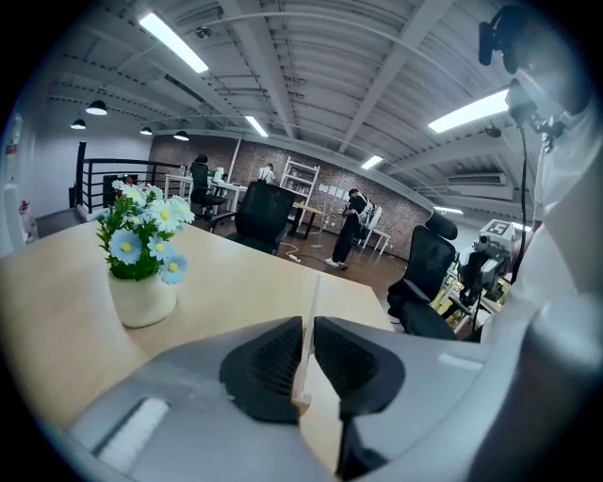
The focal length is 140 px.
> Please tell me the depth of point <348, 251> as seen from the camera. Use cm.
242.9 cm.
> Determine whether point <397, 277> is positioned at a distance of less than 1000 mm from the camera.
No.
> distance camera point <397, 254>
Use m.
4.582 m.
